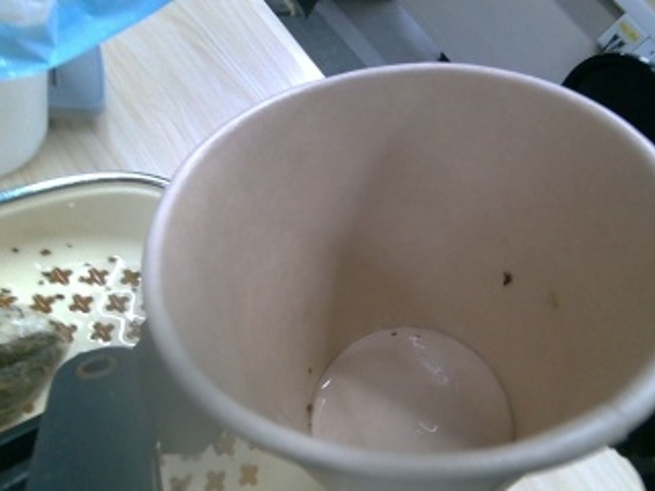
Question: Would you say the surface at [134, 117] lies more than 50 centimeters from where the camera is? (Y/N)
Answer: N

Question: Which of these two is further from the camera: the surface at [101, 125], the surface at [308, 148]? Use a full sentence.
Answer: Between the surface at [101, 125] and the surface at [308, 148], the greater distance from the camera belongs to the surface at [101, 125].

Question: Order the surface at [152, 187] and the surface at [217, 219] by distance to the camera: which is closest? Use a full sentence.
Answer: For the surface at [152, 187] versus the surface at [217, 219], closer to the camera is the surface at [217, 219].

Question: Which is closer to the camera if you compare the surface at [447, 82] and the surface at [273, 29]? Use a full sentence.
Answer: Of the two, the surface at [447, 82] and the surface at [273, 29], the one nearest the camera is the surface at [447, 82].

Question: For the log: distance between the surface at [152, 187] and the surface at [308, 148]? Use a full sentence.
Answer: The Euclidean distance from the surface at [152, 187] to the surface at [308, 148] measures 8.6 centimeters.

